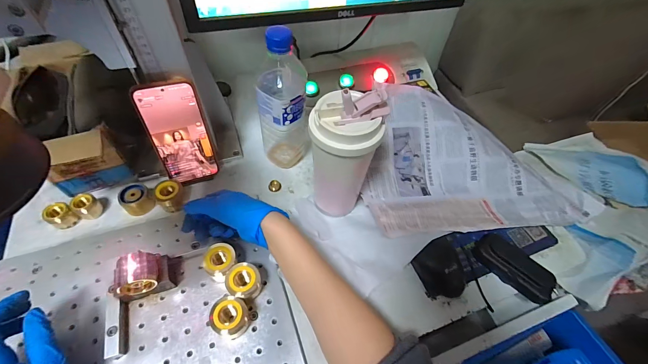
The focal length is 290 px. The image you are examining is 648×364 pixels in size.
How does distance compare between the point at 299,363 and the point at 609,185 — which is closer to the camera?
the point at 299,363

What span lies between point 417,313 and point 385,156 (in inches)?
9.31

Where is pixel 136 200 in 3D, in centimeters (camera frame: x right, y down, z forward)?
(-27.9, 2.8, 43.6)

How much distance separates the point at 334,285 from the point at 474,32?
859mm

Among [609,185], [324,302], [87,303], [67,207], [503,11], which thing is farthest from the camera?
[503,11]

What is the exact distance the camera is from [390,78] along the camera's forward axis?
1.984 ft

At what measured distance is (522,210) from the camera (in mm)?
488

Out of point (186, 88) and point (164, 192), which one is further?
point (164, 192)

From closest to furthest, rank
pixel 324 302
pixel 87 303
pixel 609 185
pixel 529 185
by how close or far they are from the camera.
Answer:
pixel 324 302, pixel 87 303, pixel 529 185, pixel 609 185

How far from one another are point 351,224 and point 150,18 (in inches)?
13.93

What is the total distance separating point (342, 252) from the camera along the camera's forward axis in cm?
42.0

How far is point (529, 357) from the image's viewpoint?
645mm

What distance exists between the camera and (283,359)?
1.118 feet

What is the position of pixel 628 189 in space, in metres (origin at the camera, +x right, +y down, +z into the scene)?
(0.675, 0.016, 0.648)

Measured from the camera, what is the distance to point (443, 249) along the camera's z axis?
1.330 feet

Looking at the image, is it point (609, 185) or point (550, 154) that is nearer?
point (609, 185)

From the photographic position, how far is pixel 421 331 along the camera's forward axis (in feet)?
1.226

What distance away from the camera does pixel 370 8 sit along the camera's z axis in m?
0.447

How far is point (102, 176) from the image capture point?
0.451 metres

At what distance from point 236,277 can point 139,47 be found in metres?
0.295

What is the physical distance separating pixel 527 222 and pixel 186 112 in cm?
53.5

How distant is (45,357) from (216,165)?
29.4 centimetres

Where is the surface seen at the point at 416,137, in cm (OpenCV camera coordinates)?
(15.6, -7.6, 49.6)
